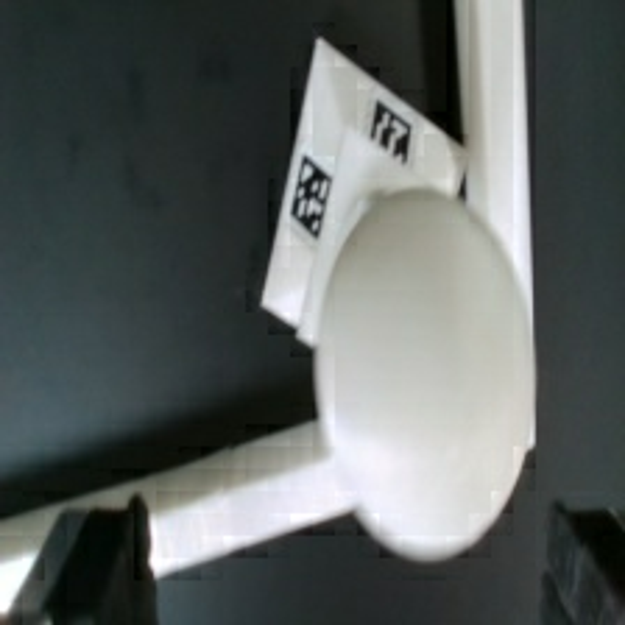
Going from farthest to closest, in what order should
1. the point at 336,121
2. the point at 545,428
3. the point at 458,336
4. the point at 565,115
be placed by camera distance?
the point at 545,428 → the point at 565,115 → the point at 336,121 → the point at 458,336

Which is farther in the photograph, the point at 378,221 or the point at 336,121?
the point at 336,121

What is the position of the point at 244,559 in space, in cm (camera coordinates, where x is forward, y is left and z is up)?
(27.9, 4.6, -9.0)

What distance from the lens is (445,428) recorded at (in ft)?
0.355

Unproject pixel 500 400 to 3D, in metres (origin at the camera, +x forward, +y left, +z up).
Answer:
(0.110, -0.046, -0.013)

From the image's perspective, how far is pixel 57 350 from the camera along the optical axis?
9.90 inches

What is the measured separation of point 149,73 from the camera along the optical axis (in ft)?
0.751

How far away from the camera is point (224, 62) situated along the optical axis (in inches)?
9.03

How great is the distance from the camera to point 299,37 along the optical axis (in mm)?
229

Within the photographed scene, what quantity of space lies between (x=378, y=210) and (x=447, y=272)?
22mm

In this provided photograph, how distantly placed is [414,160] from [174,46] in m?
0.127

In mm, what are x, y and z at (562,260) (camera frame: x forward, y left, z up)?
(255, -141, 15)

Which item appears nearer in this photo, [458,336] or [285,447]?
[458,336]

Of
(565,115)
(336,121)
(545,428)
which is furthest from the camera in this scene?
(545,428)

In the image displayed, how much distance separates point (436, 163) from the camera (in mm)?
226

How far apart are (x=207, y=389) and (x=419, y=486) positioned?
17.4cm

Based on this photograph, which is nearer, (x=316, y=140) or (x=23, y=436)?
(x=316, y=140)

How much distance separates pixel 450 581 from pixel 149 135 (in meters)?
0.238

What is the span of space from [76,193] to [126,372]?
0.061 m

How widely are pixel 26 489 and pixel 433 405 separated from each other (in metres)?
0.261

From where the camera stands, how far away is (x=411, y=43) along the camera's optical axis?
9.12 inches

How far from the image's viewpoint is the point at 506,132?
20.9 cm

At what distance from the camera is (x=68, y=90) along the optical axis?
0.229 m
